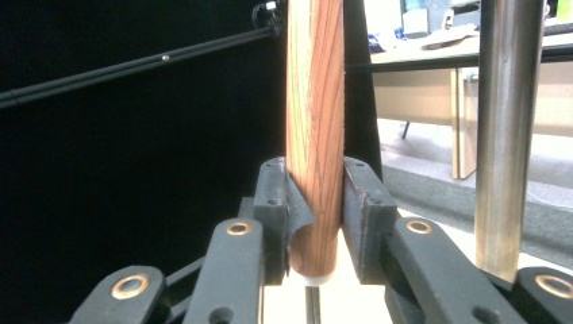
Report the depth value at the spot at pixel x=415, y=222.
Approximately 7.4 centimetres.

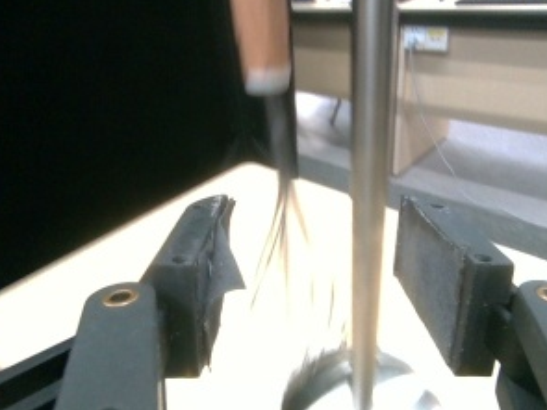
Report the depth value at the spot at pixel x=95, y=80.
Approximately 117.3 centimetres.

